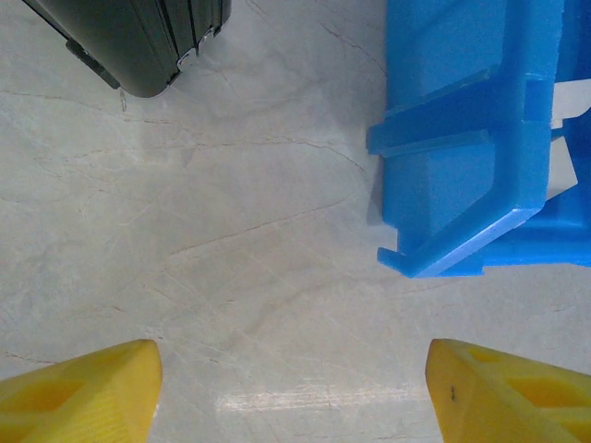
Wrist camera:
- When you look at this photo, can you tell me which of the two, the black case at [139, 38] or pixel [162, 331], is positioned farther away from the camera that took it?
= pixel [162, 331]
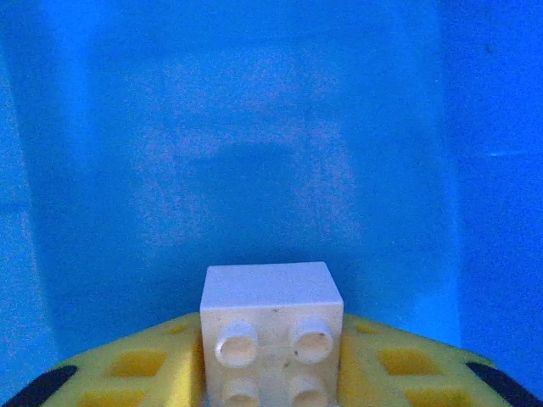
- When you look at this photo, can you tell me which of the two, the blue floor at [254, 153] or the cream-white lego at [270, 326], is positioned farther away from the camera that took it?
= blue floor
